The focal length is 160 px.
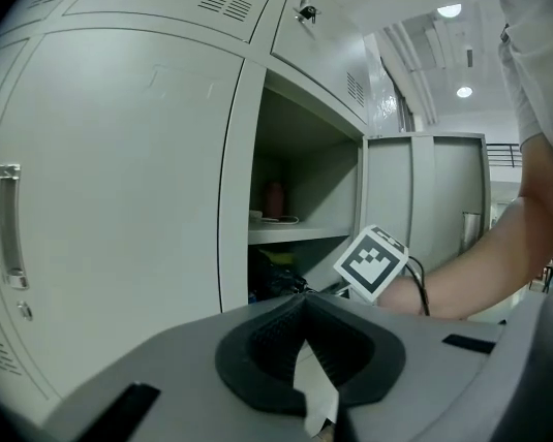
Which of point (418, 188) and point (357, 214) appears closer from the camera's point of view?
point (418, 188)

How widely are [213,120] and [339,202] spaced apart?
0.36m

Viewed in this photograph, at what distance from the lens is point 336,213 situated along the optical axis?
0.41 metres

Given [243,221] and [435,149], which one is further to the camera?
[435,149]

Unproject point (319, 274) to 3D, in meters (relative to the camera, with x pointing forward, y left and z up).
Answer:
(0.465, -0.134, -0.170)

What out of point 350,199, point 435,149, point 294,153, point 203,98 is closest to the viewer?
point 203,98

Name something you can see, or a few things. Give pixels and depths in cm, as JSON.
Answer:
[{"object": "open locker", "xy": [298, 186], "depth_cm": 53.1}]

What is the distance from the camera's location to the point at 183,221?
0.13 meters

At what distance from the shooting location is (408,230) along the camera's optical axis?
241mm

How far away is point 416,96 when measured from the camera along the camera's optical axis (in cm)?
272.3

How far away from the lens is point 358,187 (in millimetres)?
314

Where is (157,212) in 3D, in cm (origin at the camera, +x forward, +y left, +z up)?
(11.9, 10.1, 0.7)

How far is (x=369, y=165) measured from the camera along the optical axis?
296 mm

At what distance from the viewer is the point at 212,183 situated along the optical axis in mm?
142

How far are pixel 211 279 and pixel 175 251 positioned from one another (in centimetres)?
4.4

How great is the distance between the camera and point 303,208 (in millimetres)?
516

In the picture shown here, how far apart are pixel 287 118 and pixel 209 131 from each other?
0.20 meters

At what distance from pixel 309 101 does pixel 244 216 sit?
8.08 inches
